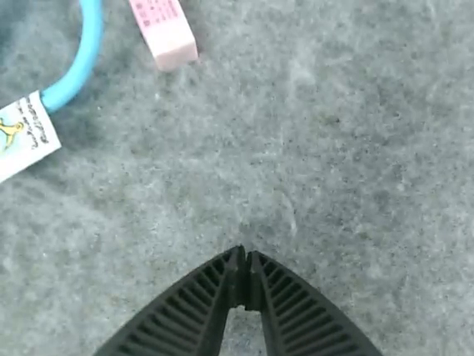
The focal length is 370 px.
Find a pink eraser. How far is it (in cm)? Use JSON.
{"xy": [162, 29], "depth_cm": 13.0}
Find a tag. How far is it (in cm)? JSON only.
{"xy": [23, 133], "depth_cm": 12.2}
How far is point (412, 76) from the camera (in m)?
0.148
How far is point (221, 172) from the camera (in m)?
0.138
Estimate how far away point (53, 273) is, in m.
0.131
